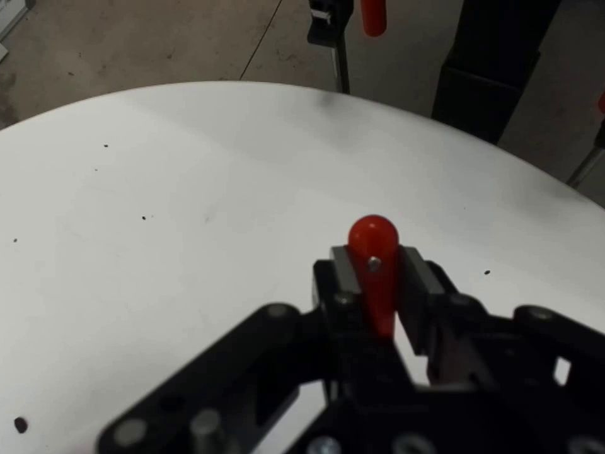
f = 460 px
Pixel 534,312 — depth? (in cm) It's about 12.5 centimeters away.
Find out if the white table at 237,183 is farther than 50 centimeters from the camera no
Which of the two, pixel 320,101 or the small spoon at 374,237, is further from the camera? Pixel 320,101, it's more distant.
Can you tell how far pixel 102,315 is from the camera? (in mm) It's 351 millimeters away.
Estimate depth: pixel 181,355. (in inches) Roughly 13.0 inches from the viewpoint.
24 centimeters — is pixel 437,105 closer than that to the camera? no
